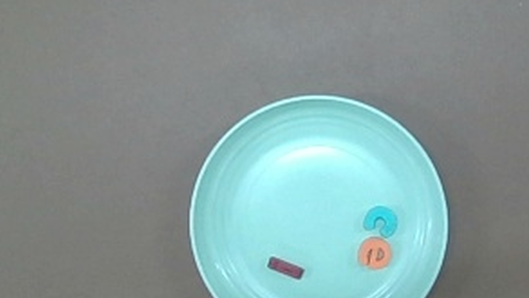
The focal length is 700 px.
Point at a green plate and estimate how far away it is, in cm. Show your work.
Position in the image: (287, 190)
Endpoints: (190, 223), (446, 223)
Span in pixels = 446 - 190 = 256 px
Actual span ≈ 19.7 cm
Depth = focal length · actual span / span in pixels = 700 · 19.7 / 256 = 53.9 cm
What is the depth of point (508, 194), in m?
0.552
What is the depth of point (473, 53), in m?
0.545
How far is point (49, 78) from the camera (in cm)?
56.2
